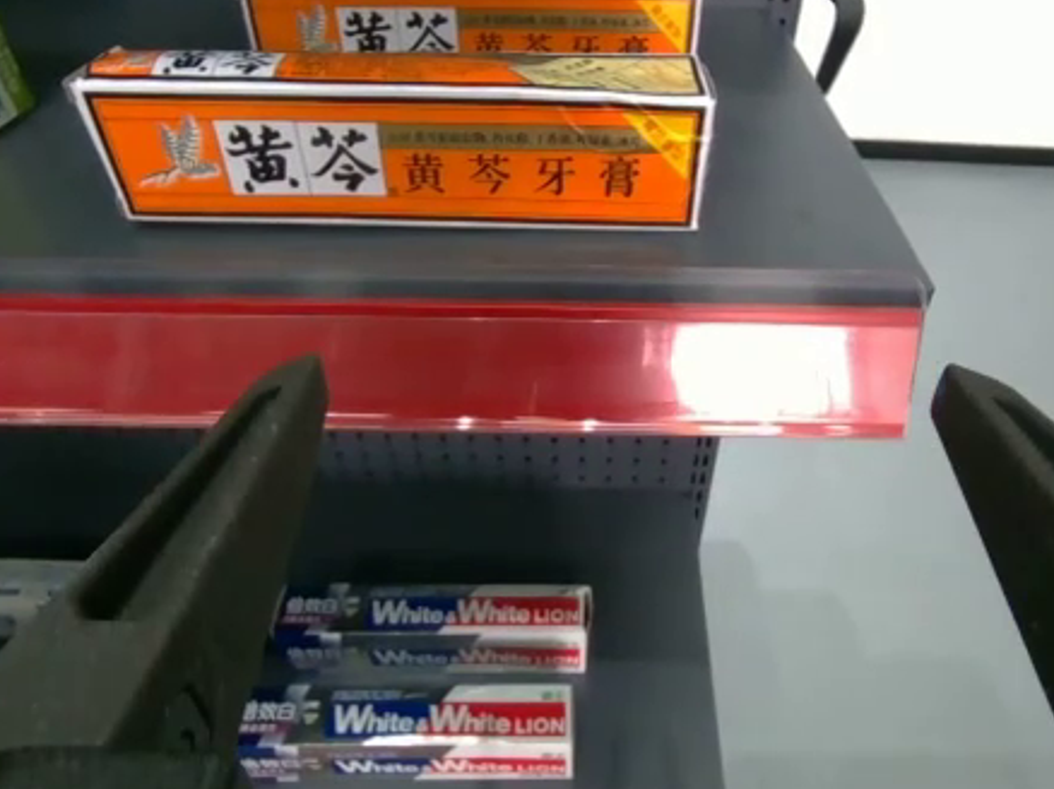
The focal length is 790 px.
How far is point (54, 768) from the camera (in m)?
0.061
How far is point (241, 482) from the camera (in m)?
0.093
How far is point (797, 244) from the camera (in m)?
0.253
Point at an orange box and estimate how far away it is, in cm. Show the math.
Location: (244, 135)
Edges: (92, 136), (708, 142)
Apparent size = sqrt((708 - 92)**2 + (142 - 136)**2) = 616 px
True size ~ 19.1 cm
Distance from the camera = focal length * true size / apparent size = 790 * 19.1 / 616 = 24.5 cm
